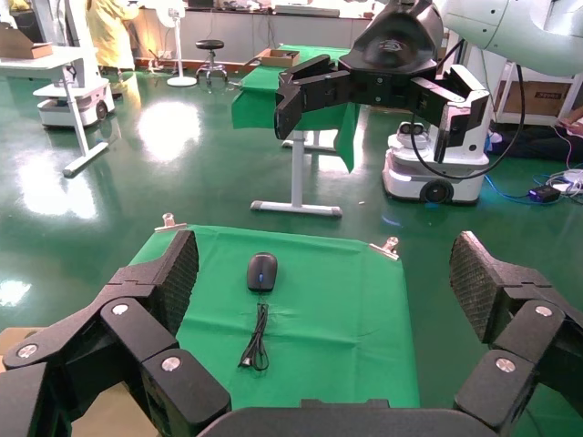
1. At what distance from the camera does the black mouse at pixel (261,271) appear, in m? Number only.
0.801
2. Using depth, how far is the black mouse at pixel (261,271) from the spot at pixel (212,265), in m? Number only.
0.121
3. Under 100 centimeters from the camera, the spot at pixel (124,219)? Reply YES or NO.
NO.
